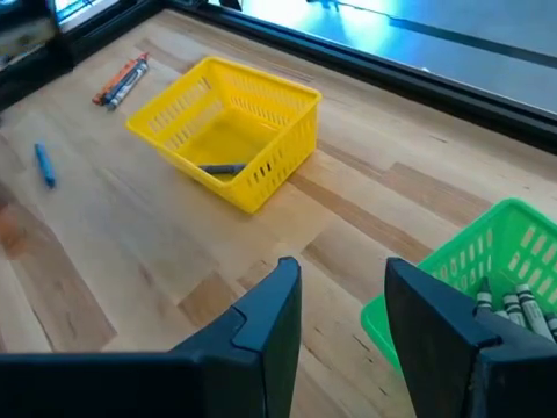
Let me check the distance from the point at [62, 110] to the green bin located at [537, 279].
=> about 566 millimetres
Range to the yellow bin located at [229, 128]?
=> about 398 millimetres
Estimate depth: the green bin located at [537, 279].
=> about 206 millimetres
What is the depth value of the point at [185, 387]?
=> about 36 millimetres
